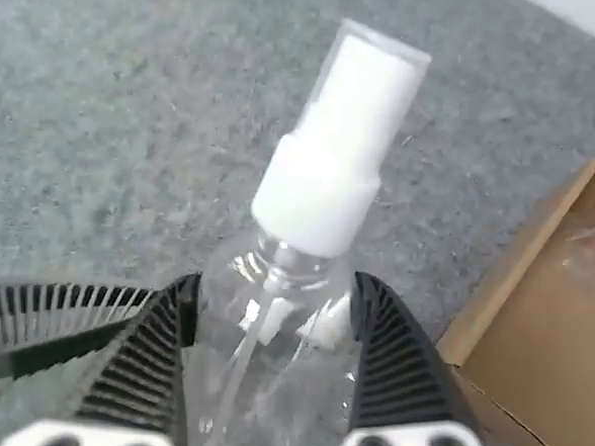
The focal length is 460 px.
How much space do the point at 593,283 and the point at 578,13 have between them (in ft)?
0.90

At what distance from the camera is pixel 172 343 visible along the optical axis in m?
0.10

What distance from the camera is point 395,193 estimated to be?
353mm

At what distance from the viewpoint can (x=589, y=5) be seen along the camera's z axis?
1.416 feet

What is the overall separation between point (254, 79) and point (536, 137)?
0.801ft

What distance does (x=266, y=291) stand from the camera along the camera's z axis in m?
0.13

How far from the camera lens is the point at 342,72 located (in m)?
0.11

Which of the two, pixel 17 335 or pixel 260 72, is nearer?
pixel 17 335

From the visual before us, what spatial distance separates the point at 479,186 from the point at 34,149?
334 mm

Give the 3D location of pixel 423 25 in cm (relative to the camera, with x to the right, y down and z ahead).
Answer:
(11.7, -18.3, 42.4)

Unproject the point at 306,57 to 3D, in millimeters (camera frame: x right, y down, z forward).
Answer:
(7, -140, 383)

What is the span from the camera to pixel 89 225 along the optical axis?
310 millimetres

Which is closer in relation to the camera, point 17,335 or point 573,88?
point 17,335

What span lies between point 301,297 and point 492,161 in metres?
0.30

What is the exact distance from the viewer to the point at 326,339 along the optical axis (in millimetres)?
136

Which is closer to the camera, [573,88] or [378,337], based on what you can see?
[378,337]

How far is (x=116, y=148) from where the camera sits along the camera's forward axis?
13.04 inches
